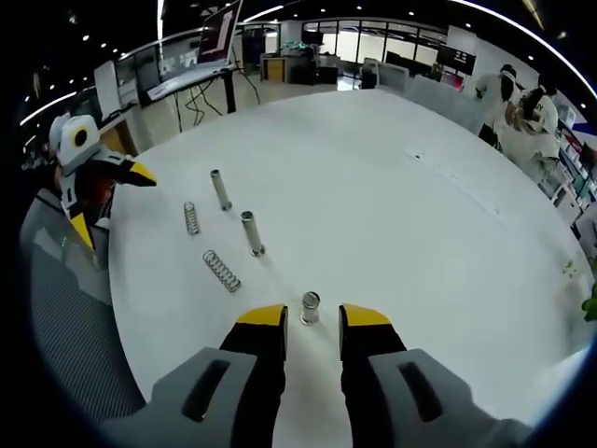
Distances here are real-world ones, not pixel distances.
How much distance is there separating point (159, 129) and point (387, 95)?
113.37 inches

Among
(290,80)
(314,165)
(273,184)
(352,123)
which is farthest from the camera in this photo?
(290,80)

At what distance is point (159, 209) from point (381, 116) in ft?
2.09

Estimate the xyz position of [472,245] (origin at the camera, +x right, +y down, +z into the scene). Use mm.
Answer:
(251, 37, 219)

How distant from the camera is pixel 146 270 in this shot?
0.602 feet

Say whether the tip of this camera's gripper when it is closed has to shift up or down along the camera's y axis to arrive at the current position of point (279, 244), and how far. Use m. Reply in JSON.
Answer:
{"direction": "up", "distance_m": 0.036}

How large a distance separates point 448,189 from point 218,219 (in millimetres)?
395

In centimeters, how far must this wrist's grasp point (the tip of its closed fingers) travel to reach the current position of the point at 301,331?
4.9

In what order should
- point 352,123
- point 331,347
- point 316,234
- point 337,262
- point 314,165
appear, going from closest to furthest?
1. point 331,347
2. point 337,262
3. point 316,234
4. point 314,165
5. point 352,123

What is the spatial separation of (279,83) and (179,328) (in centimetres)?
504.8

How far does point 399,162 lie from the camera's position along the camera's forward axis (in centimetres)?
34.8

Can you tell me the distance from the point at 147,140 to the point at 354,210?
2878mm

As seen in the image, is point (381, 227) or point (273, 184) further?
point (273, 184)

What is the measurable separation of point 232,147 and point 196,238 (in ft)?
0.74

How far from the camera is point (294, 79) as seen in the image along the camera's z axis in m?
3.86

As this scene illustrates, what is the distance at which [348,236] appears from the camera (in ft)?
0.75

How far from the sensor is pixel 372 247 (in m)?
0.22

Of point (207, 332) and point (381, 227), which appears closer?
point (207, 332)

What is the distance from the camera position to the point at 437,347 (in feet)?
0.44

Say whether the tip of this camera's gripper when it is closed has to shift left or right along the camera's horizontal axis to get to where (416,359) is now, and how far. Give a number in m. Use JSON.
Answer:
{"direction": "right", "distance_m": 0.035}

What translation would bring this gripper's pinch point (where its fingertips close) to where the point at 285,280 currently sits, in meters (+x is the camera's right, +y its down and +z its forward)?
(-0.024, -0.002, 0.065)

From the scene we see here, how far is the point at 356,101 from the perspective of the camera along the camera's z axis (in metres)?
0.64

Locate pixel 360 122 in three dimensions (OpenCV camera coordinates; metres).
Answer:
(0.146, -0.264, 0.475)

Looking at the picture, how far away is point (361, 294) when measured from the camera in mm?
181

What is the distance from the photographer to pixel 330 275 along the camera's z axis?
195mm

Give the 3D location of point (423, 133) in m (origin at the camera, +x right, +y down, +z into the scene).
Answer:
(0.359, -0.264, 0.485)

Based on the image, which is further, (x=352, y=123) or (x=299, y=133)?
(x=352, y=123)
